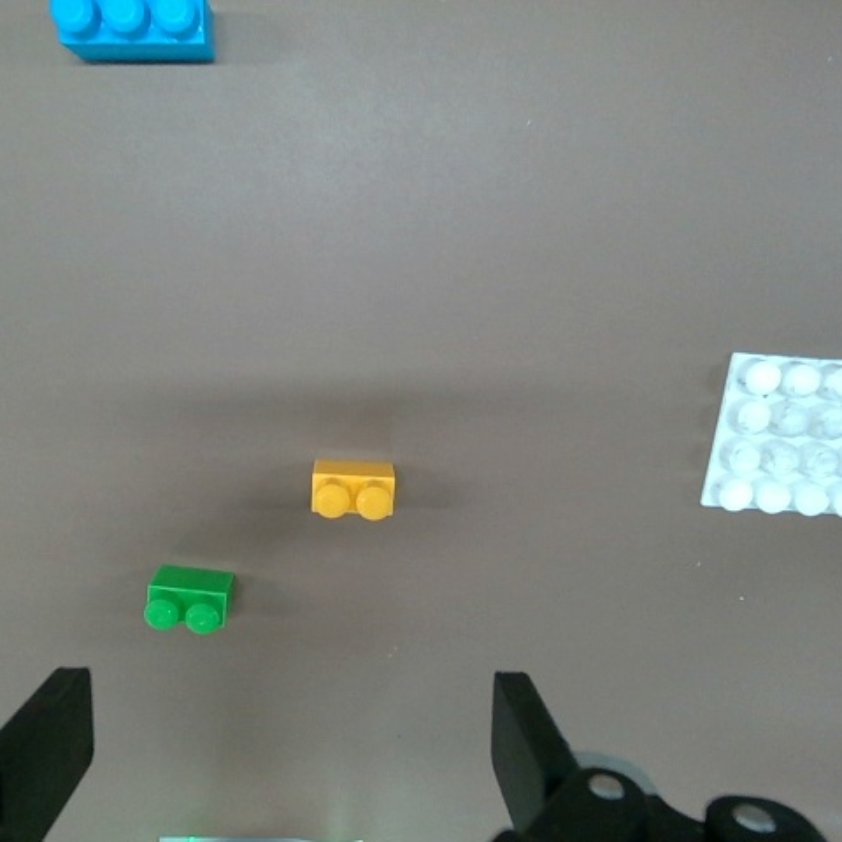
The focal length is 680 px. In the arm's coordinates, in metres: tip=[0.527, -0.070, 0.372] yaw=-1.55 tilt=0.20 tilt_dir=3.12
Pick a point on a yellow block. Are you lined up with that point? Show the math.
Yellow block: pixel (342, 486)
Where the gripper would land: (329, 369)
Error right in the picture ≈ 0.009 m
Error up in the picture ≈ -0.079 m
Picture right, in the arm's axes = (cos(yaw), sin(yaw)) = (cos(-1.55), sin(-1.55)) = (0.021, -1.000)
Picture up, in the arm's axes = (-sin(yaw), cos(yaw)) = (1.000, 0.021)
Move = error right · picture right + error up · picture up = 0.009 · (0.021, -1.000) + (-0.079) · (1.000, 0.021) = (-0.079, -0.011) m
New position = tip + move = (0.527, -0.070) + (-0.079, -0.011) = (0.448, -0.081) m
Length of the move = √((-0.079)² + (-0.011)²) = 0.080 m
Lined up (within 0.02 m)? 0.080 ≥ 0.02, so no
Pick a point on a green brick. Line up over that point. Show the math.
Green brick: pixel (183, 595)
Where the gripper would land: (329, 369)
Error right in the picture ≈ -0.118 m
Error up in the picture ≈ -0.171 m
Picture right, in the arm's axes = (cos(yaw), sin(yaw)) = (cos(-1.55), sin(-1.55)) = (0.021, -1.000)
Picture up, in the arm's axes = (-sin(yaw), cos(yaw)) = (1.000, 0.021)
Move = error right · picture right + error up · picture up = -0.118 · (0.021, -1.000) + (-0.171) · (1.000, 0.021) = (-0.173, 0.114) m
New position = tip + move = (0.527, -0.070) + (-0.173, 0.114) = (0.354, 0.044) m
Length of the move = √((-0.173)² + 0.114²) = 0.207 m
Lined up before the move (within 0.02 m)? 0.207 ≥ 0.02, so no
